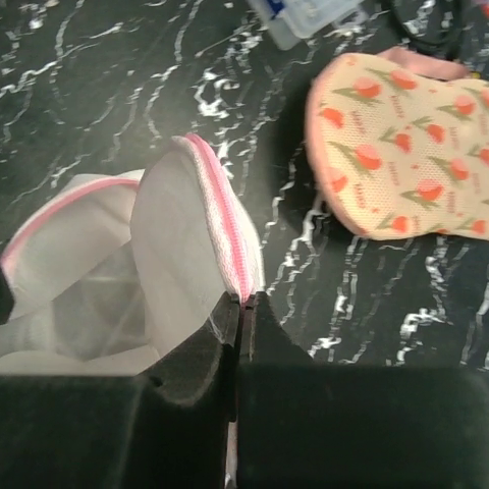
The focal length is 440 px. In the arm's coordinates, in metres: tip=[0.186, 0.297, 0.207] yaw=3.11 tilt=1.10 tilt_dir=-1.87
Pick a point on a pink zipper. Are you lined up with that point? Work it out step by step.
Pink zipper: pixel (220, 188)
Going straight down, the gripper lands at: (133, 314)
Gap right in the picture ≈ -0.009 m (as if seen from straight overhead; perspective puts the point's pixel right of the landing spot)
Gap up in the picture ≈ 0.037 m
Picture right, in the arm's axes = (cos(yaw), sin(yaw)) = (cos(3.11), sin(3.11)) = (-1.000, 0.032)
Picture up, in the arm's axes = (-sin(yaw), cos(yaw)) = (-0.032, -1.000)
Move = gap right × picture right + gap up × picture up = -0.009 × (-1.000, 0.032) + 0.037 × (-0.032, -1.000) = (0.008, -0.037) m
New position = tip + move = (0.186, 0.297) + (0.008, -0.037) = (0.194, 0.260) m
Length of the move = √(0.008² + (-0.037)²) = 0.038 m
Lined up (within 0.02 m)? 0.038 ≥ 0.02, so no
